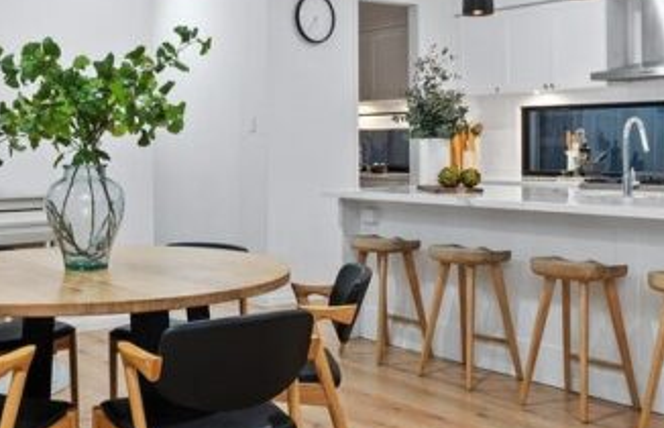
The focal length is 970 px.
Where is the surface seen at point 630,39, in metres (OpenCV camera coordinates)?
(2.09, -1.24, 6.97)

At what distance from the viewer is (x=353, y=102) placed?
7.39 m

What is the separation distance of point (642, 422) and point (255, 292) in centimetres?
195

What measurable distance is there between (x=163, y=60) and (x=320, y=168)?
4014mm

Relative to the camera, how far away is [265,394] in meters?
2.57

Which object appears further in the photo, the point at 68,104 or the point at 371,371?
the point at 371,371

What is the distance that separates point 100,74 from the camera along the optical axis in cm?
309

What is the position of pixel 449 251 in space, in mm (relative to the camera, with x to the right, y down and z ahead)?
(559, 174, 4822)

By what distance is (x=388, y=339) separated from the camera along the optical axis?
5481 mm

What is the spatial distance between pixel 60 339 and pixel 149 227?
259cm

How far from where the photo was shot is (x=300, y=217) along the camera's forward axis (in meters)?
7.08

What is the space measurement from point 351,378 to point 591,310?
3.87ft

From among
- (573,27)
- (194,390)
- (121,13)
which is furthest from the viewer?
(573,27)

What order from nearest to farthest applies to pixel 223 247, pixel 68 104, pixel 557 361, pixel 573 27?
pixel 68 104, pixel 223 247, pixel 557 361, pixel 573 27

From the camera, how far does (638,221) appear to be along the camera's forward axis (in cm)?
443

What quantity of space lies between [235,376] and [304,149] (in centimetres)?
470

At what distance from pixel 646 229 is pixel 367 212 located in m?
1.67

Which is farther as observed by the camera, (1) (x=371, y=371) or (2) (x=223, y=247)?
(1) (x=371, y=371)

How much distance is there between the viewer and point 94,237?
316 centimetres

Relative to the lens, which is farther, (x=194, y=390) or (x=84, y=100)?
(x=84, y=100)

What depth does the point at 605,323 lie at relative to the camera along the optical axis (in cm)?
457

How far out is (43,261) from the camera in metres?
3.40

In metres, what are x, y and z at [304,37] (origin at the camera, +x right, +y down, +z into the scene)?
(-0.20, -1.30, 7.06)
